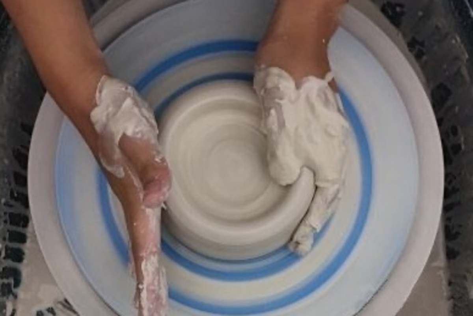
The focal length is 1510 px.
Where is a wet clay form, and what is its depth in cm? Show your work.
Pixel: (226, 176)
Endpoints: (195, 88), (256, 256)
Span in the image = √((256 - 195)² + (256 - 88)²) = 179 px
Physical span ≈ 16.0 cm
Depth = focal length × physical span / span in the image = 1510 × 16.0 / 179 = 135.0 cm
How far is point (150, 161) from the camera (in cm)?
121.1
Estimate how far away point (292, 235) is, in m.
1.360
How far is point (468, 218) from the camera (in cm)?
150.7
